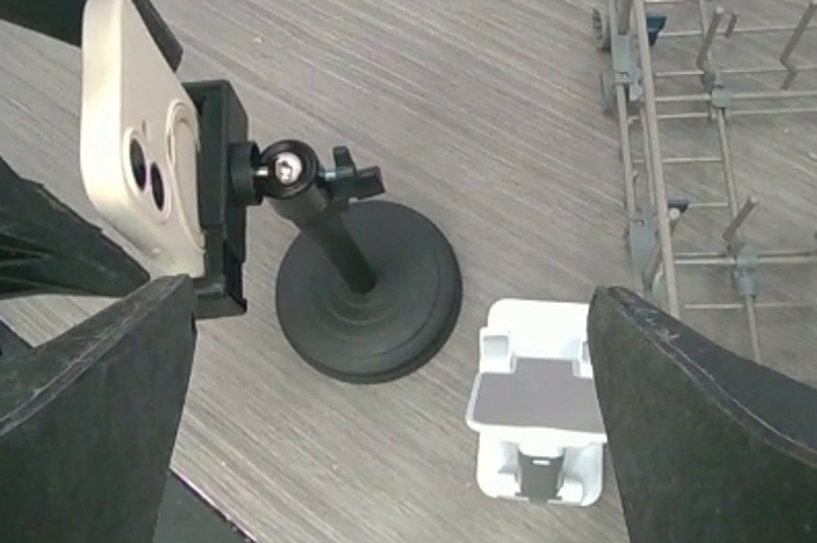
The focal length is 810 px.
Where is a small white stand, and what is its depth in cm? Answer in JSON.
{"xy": [538, 422], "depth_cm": 33.2}
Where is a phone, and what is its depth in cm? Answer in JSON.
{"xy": [136, 140], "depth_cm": 24.5}
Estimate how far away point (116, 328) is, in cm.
11.8
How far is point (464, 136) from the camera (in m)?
0.521
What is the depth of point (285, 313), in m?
0.478
